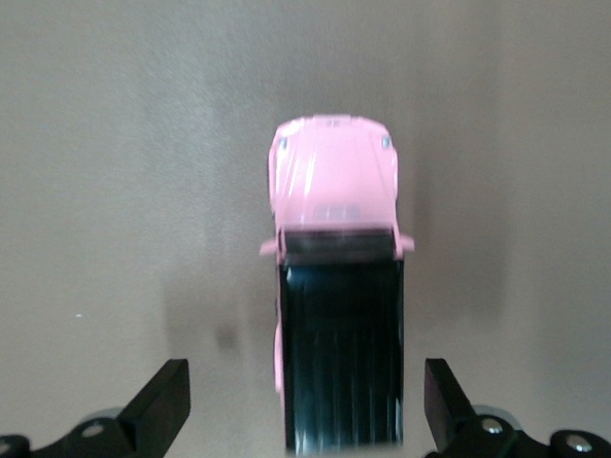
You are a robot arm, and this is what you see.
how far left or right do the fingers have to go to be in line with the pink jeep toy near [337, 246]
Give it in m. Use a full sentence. The sideways correction needed to align the end effector with the pink jeep toy is 0.012 metres right.
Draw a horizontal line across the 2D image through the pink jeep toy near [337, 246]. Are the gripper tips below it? Yes.
